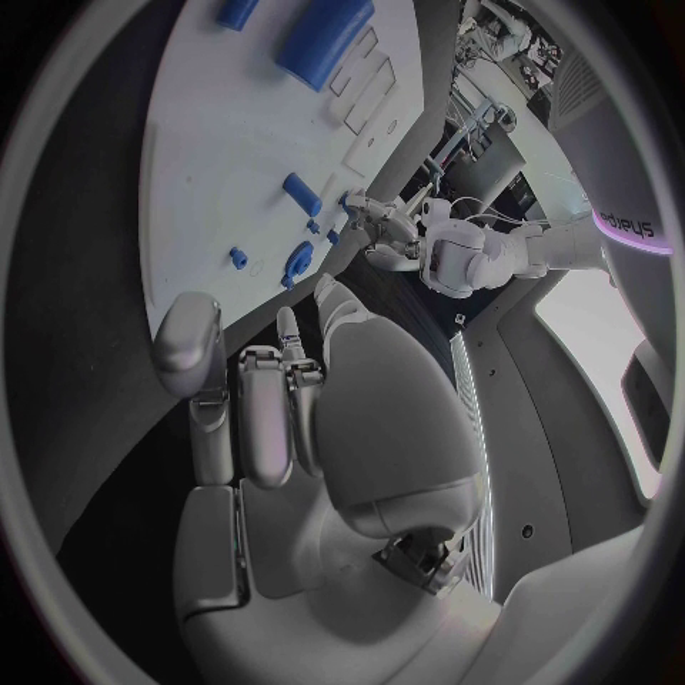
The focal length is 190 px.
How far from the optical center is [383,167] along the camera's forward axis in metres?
0.338

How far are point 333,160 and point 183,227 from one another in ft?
0.601

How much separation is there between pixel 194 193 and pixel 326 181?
0.599ft

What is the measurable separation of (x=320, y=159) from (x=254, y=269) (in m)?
0.135

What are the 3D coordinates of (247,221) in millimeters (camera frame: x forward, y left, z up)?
(146, 79, 85)

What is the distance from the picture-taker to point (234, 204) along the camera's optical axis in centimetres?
12.1

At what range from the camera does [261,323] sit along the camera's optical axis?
0.409m

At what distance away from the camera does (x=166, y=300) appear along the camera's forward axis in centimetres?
11.3

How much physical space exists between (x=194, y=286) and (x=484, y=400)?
2.146 meters

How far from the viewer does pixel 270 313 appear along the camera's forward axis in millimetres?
417

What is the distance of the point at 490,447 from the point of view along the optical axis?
1.205m

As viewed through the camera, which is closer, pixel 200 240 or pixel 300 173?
pixel 200 240

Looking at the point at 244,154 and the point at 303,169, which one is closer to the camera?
the point at 244,154

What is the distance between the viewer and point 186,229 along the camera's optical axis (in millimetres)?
95

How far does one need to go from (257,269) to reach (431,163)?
55.47 inches

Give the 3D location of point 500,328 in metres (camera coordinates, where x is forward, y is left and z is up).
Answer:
(1.751, -1.881, 0.127)

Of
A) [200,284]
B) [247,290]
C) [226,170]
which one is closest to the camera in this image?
[226,170]

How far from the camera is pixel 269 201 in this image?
152 mm

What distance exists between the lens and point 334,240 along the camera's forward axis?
0.362 m

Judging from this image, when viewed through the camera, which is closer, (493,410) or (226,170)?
(226,170)

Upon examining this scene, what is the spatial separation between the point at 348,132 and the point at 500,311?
2670 millimetres

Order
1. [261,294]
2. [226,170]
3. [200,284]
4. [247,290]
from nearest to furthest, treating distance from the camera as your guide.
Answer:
[226,170] < [200,284] < [247,290] < [261,294]

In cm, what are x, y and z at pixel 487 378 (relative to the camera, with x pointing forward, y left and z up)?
(162.7, -155.7, -30.1)
